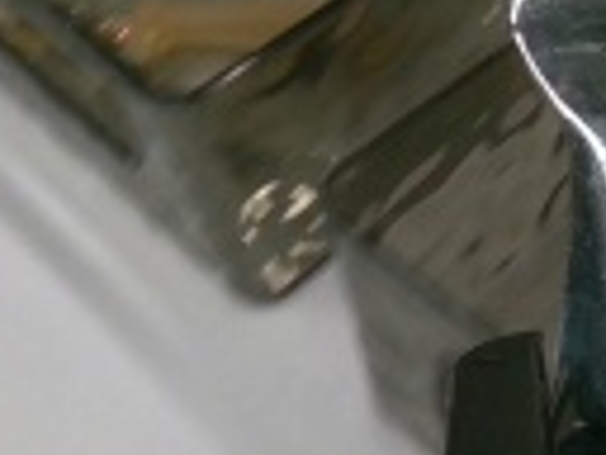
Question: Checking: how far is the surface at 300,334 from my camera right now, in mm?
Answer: 271 millimetres

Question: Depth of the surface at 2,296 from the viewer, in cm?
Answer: 29.8 centimetres

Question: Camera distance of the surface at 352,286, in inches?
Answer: 8.1 inches

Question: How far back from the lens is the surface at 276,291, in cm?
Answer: 27.6 centimetres

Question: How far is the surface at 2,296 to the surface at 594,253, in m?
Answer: 0.230 metres

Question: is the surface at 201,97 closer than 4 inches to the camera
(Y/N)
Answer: N

